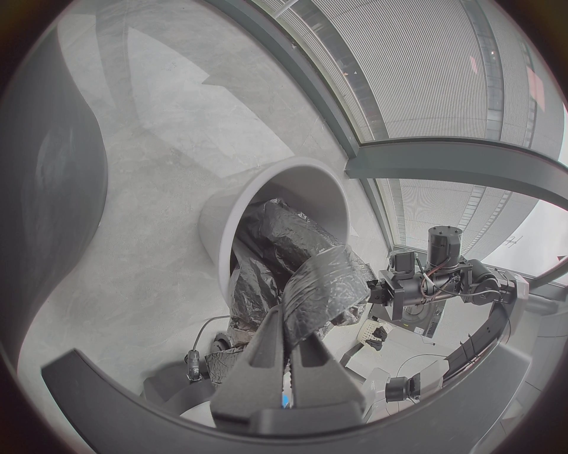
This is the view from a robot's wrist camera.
Operator: Work out whether the spot at x=214, y=187 or the spot at x=294, y=189 is the more distant one.
Robot: the spot at x=214, y=187
Operator: quick check: the spot at x=162, y=247 or the spot at x=184, y=332 closer to cam?
Robot: the spot at x=162, y=247
Operator: Please tell me the depth of the spot at x=184, y=183 as seen from the camera. In centimetres, please.
Robot: 27.5 cm
Operator: what depth is the spot at x=201, y=270 at
In centimetres, please.
Robot: 32.3 cm
Operator: Camera-to-spot at x=161, y=231 range? In centimetres, please.
Robot: 25.7 cm
